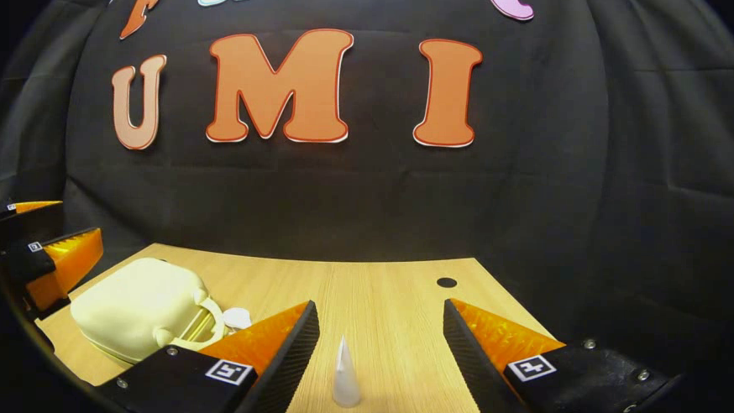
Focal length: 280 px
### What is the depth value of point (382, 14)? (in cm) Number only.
48.6

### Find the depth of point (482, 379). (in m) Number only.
0.076

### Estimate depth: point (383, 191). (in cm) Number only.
68.5

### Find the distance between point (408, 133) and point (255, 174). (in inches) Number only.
15.8

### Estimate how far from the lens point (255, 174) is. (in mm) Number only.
642

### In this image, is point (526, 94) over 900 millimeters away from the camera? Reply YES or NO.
NO

